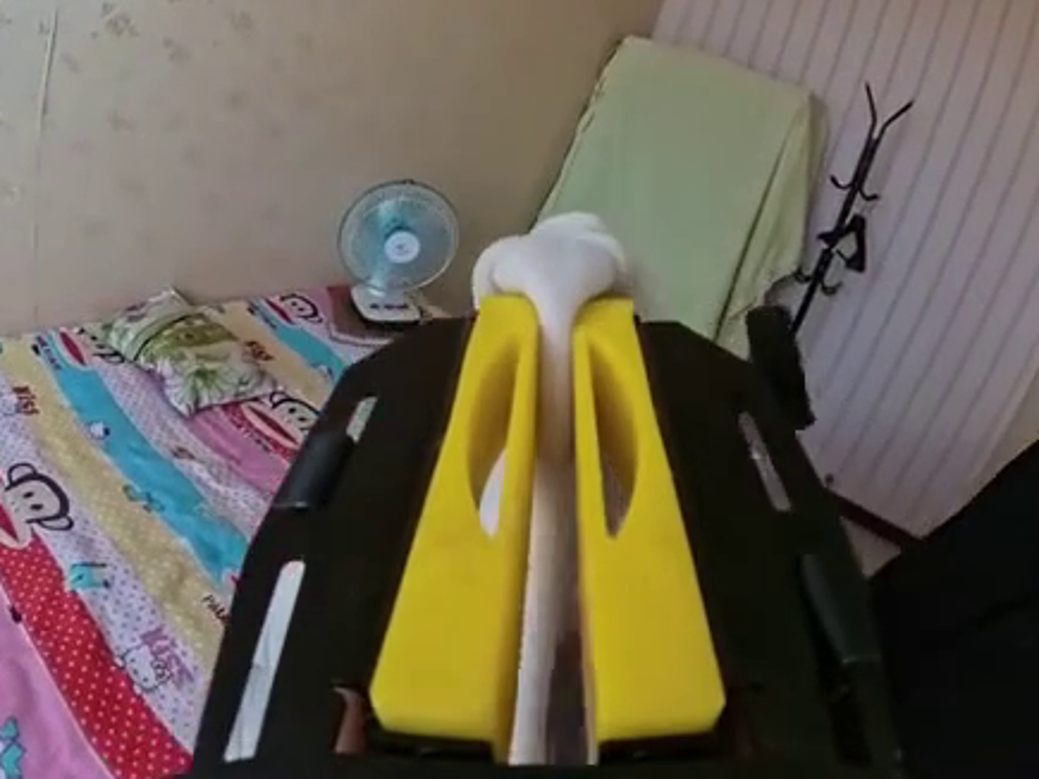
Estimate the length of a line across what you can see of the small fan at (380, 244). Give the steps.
True size ~ 30.3 cm
Endpoints: (343, 224), (439, 276)
Size in the image = sqrt((439 - 343)**2 + (276 - 224)**2) = 109 px
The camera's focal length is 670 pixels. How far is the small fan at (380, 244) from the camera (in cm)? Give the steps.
Distance = focal length * true size / size in the image = 670 * 30.3 / 109 = 186.2 cm
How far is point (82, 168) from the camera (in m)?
1.212
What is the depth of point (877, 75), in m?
2.332
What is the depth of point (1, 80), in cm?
97.9
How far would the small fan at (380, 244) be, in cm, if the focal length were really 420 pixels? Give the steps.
Distance = focal length * true size / size in the image = 420 * 30.3 / 109 = 116.8 cm
